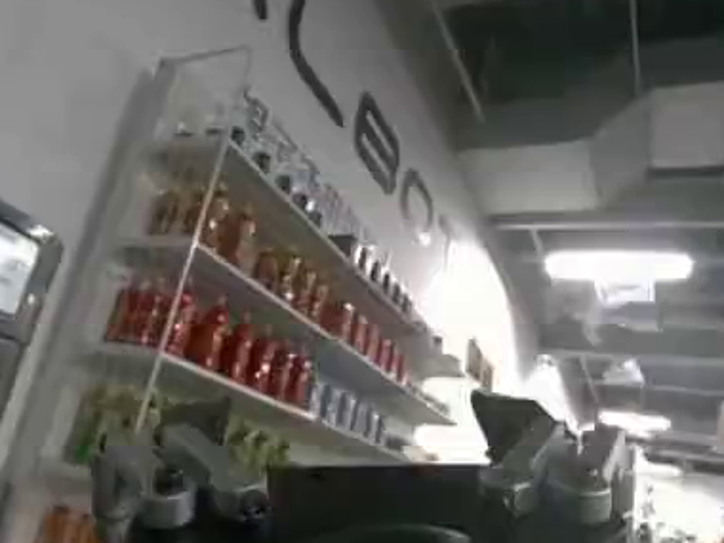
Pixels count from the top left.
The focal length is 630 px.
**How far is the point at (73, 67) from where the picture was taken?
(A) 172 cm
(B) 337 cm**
A

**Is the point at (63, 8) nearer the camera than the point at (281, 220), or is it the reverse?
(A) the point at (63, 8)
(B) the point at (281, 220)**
A

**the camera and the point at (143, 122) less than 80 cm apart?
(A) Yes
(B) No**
B

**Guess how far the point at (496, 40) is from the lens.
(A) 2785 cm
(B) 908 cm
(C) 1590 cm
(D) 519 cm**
D

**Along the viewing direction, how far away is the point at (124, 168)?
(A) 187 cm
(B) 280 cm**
A

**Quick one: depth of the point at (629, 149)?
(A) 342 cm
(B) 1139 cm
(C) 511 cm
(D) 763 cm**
C

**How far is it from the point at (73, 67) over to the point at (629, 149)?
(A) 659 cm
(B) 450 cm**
B

